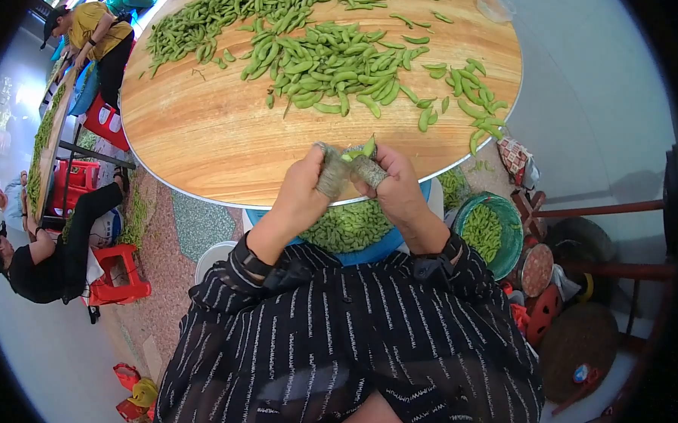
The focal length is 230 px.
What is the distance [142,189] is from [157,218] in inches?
11.30

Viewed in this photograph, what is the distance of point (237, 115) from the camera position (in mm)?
340

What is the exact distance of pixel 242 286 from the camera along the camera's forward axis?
27.1 cm

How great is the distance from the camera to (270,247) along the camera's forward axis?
0.832 ft

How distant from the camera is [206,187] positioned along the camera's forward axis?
338 mm

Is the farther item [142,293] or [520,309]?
[142,293]

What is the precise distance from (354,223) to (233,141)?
1.027ft

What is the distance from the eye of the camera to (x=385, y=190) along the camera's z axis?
0.780ft

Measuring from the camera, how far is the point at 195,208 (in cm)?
111.5

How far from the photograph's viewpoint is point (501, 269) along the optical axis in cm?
71.8

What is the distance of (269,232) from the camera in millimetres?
248

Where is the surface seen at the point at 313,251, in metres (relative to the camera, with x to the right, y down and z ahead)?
(-0.054, 0.083, 0.476)

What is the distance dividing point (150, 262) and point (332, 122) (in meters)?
1.543

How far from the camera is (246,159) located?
0.336 metres

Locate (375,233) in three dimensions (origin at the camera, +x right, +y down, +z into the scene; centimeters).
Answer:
(8.3, 4.9, 52.3)

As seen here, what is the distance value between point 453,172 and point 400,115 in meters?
0.878

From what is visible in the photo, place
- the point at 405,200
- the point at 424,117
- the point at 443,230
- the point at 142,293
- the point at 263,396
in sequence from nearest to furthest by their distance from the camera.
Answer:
the point at 263,396, the point at 405,200, the point at 443,230, the point at 424,117, the point at 142,293

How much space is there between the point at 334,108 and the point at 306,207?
6.90 inches

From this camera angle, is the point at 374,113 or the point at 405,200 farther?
the point at 374,113

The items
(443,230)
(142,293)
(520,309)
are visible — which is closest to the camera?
(443,230)

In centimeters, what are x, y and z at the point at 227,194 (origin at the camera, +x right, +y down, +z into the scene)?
(-17.6, -2.6, 33.5)

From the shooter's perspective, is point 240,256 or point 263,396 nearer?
point 263,396

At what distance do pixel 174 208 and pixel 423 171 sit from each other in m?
1.366
